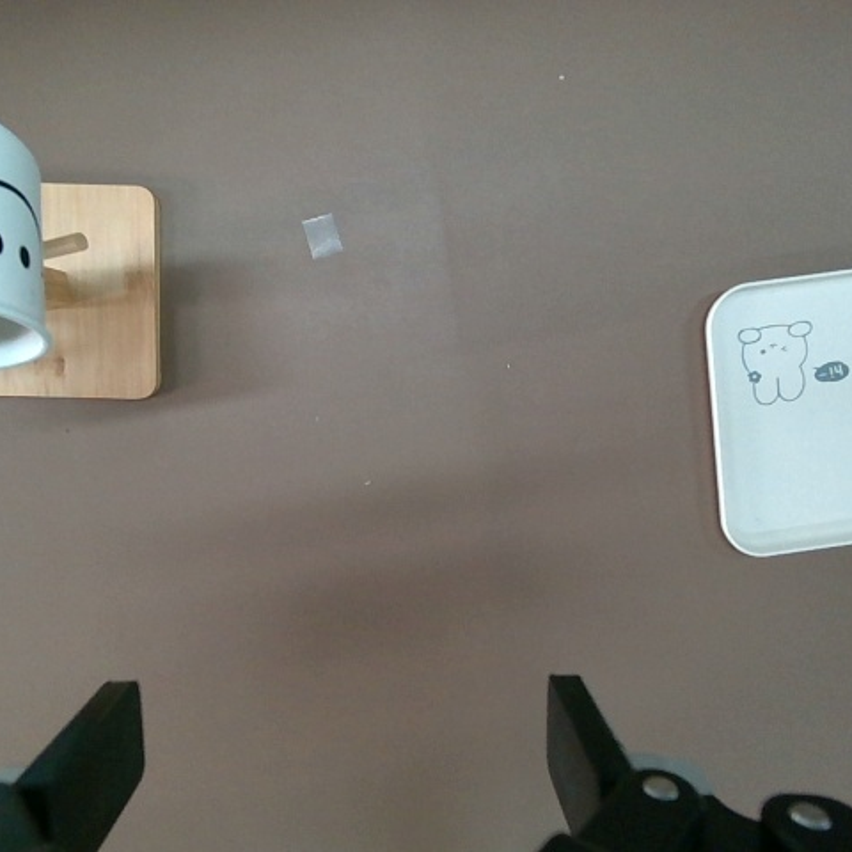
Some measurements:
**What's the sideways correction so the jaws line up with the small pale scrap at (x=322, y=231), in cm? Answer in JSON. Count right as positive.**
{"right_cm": -4.4}

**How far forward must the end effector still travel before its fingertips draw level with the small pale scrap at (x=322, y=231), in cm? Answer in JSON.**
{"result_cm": 37.8}

